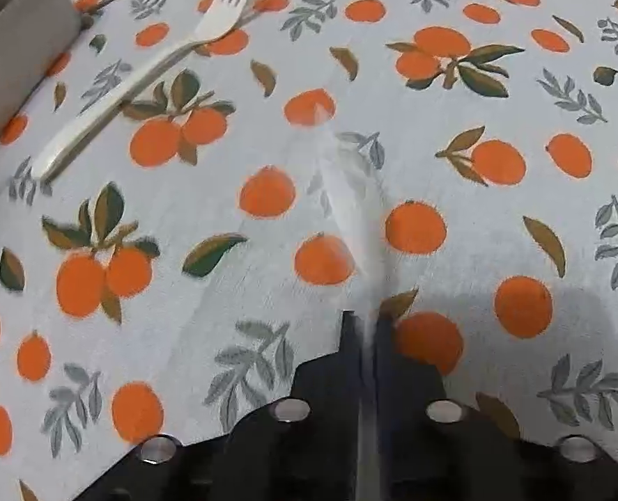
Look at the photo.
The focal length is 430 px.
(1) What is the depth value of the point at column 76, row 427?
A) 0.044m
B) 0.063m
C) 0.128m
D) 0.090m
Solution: C) 0.128m
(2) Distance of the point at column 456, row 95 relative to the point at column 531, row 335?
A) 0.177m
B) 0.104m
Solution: B) 0.104m
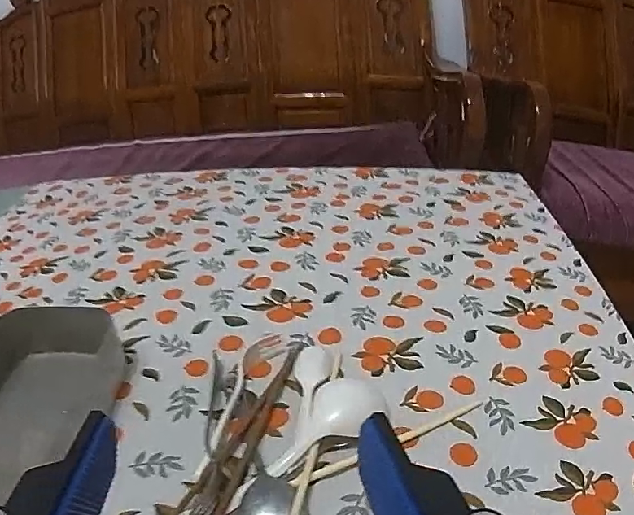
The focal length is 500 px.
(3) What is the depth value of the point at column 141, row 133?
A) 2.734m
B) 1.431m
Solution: B) 1.431m
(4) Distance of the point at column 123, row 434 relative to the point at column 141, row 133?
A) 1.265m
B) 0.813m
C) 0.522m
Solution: A) 1.265m
